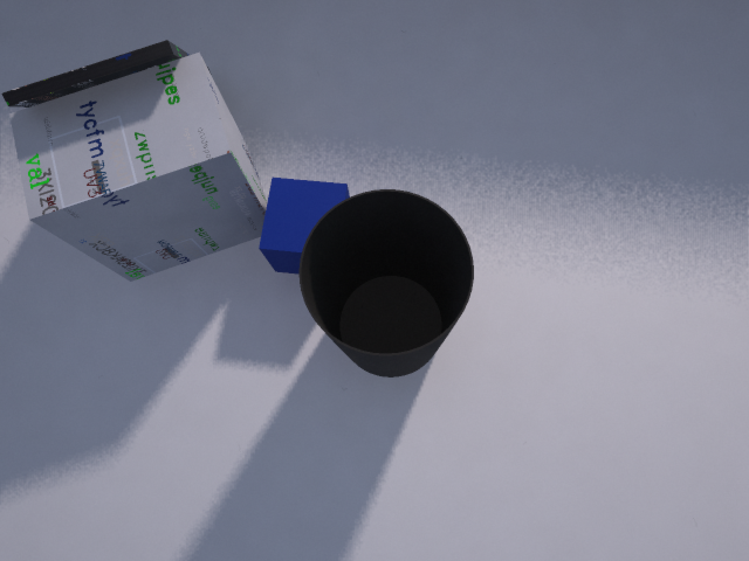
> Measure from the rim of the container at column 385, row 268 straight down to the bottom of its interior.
5.9 in
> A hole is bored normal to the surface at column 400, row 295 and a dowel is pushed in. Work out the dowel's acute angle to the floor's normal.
0°
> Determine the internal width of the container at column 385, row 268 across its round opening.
3.8 in
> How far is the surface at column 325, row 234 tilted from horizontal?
88°
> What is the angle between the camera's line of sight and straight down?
17°
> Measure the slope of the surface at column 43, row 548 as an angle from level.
0°
